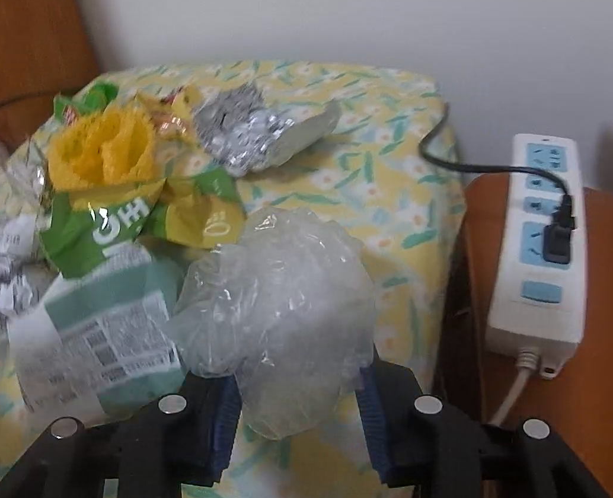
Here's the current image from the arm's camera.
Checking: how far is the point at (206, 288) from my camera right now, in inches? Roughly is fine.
Somewhere near 4 inches.
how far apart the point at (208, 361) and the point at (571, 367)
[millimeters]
208 millimeters
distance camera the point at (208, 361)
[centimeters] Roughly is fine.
Looks like 9 centimeters.
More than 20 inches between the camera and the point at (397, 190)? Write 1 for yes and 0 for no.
0
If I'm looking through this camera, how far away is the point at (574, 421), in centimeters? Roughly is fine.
Close to 15 centimeters.
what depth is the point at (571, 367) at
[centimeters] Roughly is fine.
It's 17 centimeters away.
